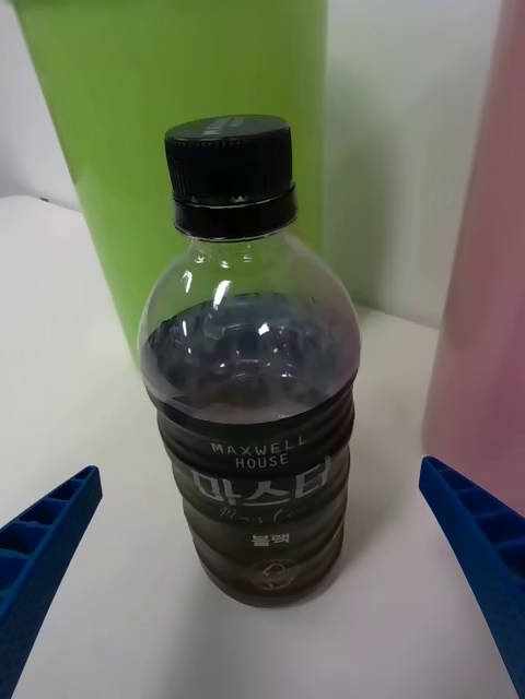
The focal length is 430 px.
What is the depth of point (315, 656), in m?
0.168
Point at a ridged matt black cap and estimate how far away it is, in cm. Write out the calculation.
Location: (223, 178)
Edge pixels: (171, 182), (291, 172)
Span in the image = √((291 − 171)² + (182 − 172)²) = 120 px
Physical span ≈ 2.8 cm
Distance from the camera = focal length × physical span ÷ span in the image = 430 × 2.8 ÷ 120 = 10.0 cm
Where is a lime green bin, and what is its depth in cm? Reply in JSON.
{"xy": [112, 89], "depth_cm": 18.1}
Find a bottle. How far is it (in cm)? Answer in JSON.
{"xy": [251, 367], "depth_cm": 11.1}
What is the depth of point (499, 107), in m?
0.139
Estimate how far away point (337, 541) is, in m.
0.182
